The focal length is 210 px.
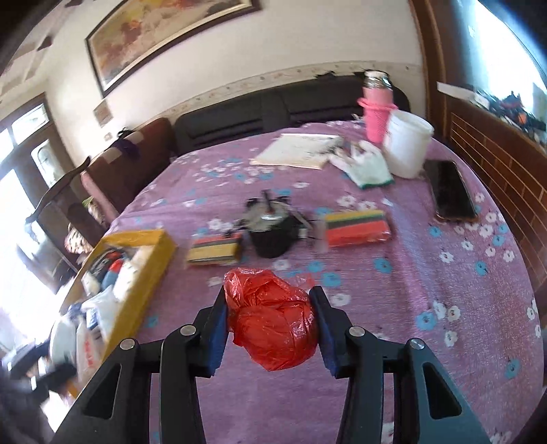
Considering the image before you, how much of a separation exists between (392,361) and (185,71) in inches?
81.54

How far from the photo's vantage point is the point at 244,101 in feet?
4.32

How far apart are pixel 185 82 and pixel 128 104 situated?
77.7 cm

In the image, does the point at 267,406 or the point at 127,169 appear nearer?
the point at 267,406

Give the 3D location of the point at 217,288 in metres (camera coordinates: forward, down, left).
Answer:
(0.257, 0.068, 0.067)

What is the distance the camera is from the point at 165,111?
157.2 cm

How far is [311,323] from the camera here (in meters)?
0.09

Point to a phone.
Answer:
[451,191]

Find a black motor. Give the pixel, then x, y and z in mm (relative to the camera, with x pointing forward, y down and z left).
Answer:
(272,232), at (245, -4, -2)

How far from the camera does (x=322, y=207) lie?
0.31 m

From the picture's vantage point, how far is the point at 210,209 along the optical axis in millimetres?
387

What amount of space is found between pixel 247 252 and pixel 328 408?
22.0 centimetres

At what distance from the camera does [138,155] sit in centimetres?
129.0

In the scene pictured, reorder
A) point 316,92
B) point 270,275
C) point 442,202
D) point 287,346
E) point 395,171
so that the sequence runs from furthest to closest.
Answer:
point 316,92 → point 395,171 → point 442,202 → point 270,275 → point 287,346

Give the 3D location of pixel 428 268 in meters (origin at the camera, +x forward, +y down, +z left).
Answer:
(0.194, 0.038, -0.187)

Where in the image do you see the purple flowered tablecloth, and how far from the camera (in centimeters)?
[444,290], 16.9 centimeters

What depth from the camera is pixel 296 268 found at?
0.822 ft

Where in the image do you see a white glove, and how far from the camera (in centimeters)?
[368,166], 31.9 centimeters

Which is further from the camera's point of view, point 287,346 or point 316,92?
point 316,92

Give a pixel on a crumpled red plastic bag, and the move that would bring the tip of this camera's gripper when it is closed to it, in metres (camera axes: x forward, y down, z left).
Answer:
[274,324], offset (-0.039, 0.005, -0.001)

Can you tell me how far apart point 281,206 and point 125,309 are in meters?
0.25

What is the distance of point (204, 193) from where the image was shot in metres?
0.45
